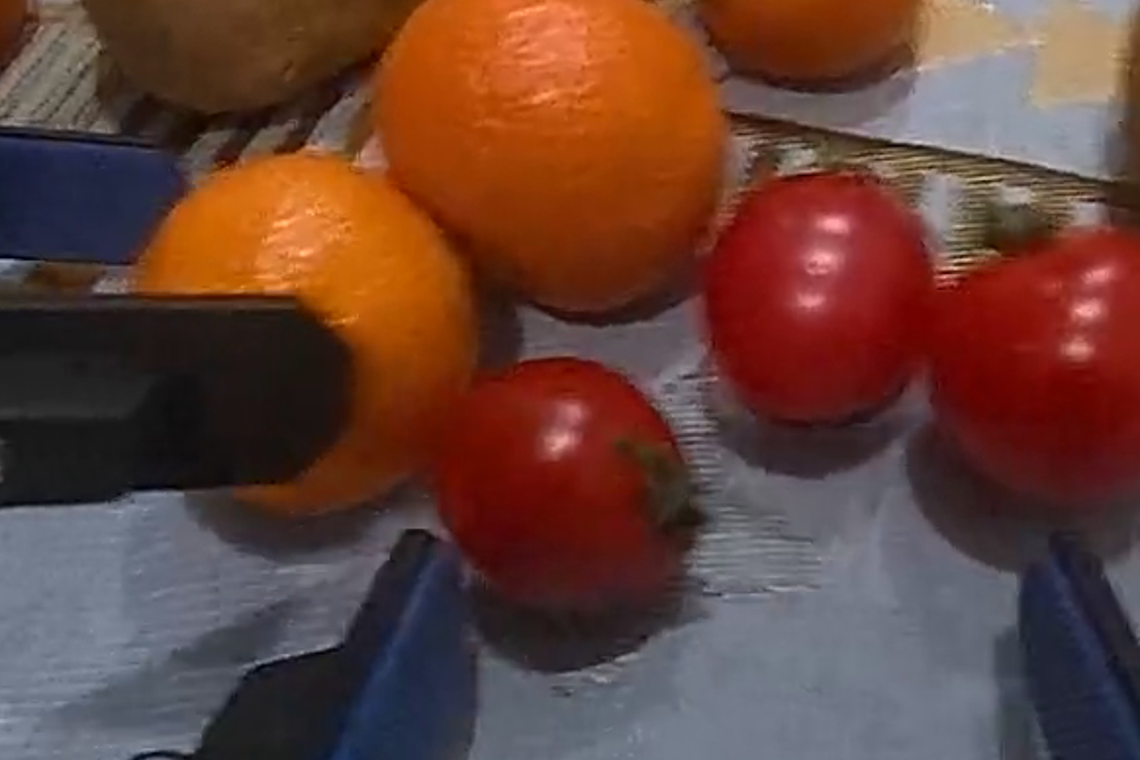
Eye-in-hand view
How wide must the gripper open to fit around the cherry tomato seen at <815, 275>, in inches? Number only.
1.0

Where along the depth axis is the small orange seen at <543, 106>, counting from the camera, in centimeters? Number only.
13.5

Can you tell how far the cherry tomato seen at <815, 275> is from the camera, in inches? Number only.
5.4

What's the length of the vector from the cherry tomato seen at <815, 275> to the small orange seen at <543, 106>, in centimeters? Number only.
3.6

